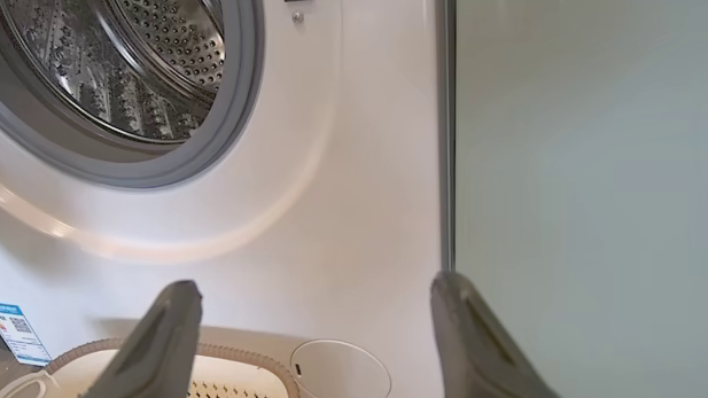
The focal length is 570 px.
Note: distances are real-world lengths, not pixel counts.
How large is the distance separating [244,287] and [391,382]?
185 mm

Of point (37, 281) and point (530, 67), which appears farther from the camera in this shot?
point (37, 281)

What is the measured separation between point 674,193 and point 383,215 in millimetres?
213

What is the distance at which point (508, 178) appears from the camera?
436 millimetres

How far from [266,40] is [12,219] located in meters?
0.370

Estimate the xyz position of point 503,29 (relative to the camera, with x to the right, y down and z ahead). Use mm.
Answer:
(97, -111, 379)

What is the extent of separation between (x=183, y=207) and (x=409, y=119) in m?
0.248

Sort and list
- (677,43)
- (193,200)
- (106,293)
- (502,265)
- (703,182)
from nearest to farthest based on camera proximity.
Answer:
1. (677,43)
2. (703,182)
3. (502,265)
4. (193,200)
5. (106,293)

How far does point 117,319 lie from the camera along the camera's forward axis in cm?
64.3

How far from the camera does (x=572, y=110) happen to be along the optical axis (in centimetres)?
39.8

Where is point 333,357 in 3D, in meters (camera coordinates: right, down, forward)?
(-0.022, 0.168, 0.592)

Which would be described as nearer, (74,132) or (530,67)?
(530,67)

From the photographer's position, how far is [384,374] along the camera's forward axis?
1.930 feet

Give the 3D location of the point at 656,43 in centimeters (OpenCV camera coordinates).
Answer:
(18.8, -9.7, 36.4)

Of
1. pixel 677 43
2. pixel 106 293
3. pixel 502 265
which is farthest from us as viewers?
pixel 106 293

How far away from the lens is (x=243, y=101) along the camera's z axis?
1.529 ft

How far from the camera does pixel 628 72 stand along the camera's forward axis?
1.238ft

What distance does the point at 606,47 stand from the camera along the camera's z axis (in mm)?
372

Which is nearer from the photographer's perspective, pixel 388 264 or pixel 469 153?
pixel 469 153

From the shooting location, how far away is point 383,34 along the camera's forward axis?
0.397 meters

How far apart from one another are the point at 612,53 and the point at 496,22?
2.98 inches

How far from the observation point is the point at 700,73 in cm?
36.9

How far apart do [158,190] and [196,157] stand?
0.065 m
